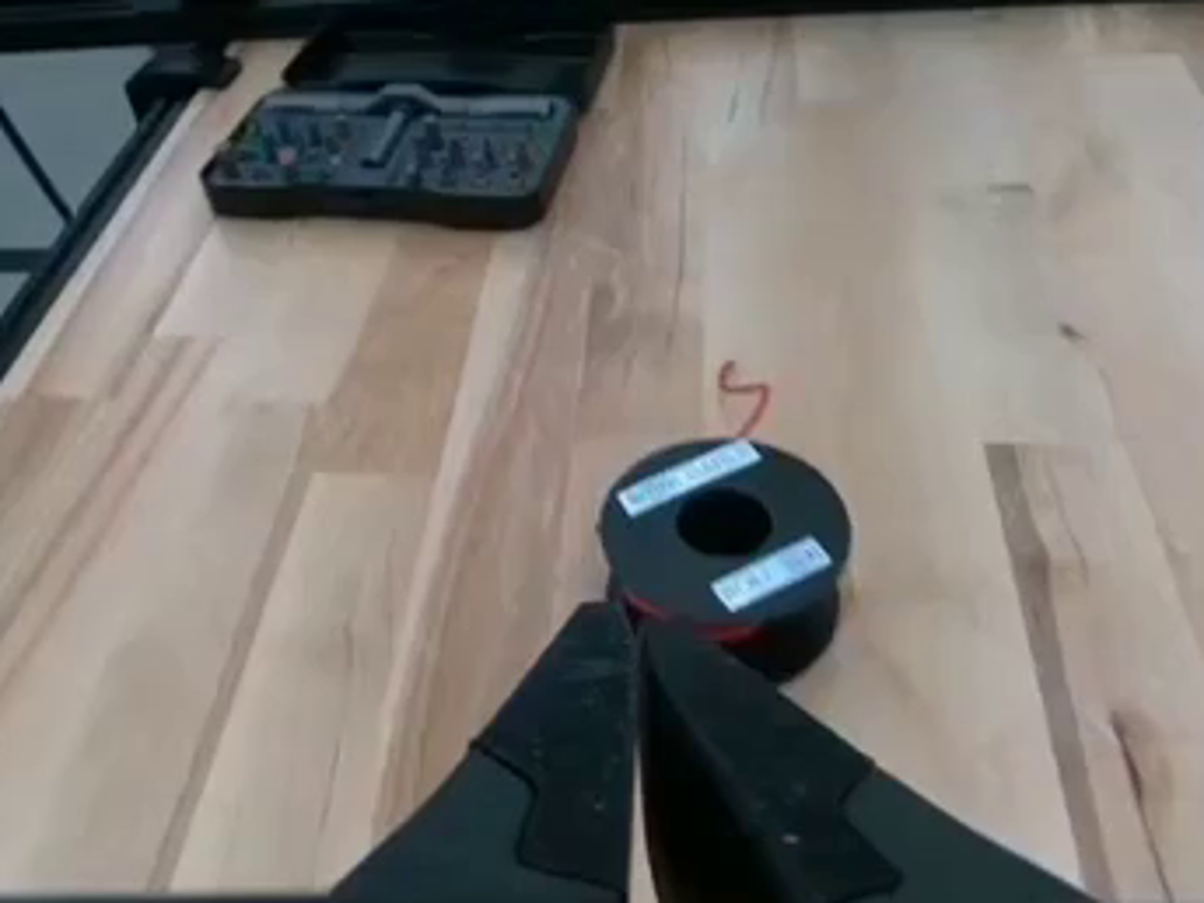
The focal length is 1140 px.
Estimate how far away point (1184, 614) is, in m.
0.311
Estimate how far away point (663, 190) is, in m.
0.488
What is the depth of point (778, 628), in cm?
30.4
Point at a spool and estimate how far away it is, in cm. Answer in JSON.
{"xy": [722, 526], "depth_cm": 31.7}
